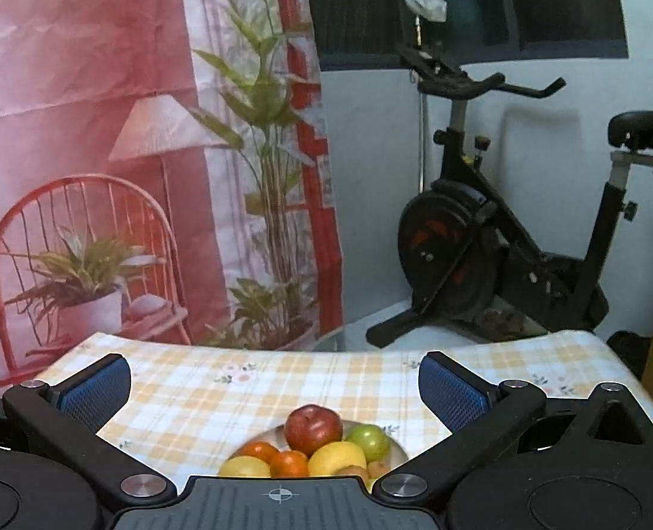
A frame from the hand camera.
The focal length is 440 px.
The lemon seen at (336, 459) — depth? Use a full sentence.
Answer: The scene depth at the lemon seen at (336, 459) is 37.8 centimeters.
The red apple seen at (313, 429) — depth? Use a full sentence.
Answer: The scene depth at the red apple seen at (313, 429) is 42.1 centimeters.
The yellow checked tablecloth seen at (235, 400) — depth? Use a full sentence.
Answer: The scene depth at the yellow checked tablecloth seen at (235, 400) is 57.0 centimeters.
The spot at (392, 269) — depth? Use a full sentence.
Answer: The scene depth at the spot at (392, 269) is 184.2 centimeters.
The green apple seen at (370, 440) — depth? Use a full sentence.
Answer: The scene depth at the green apple seen at (370, 440) is 41.4 centimeters.
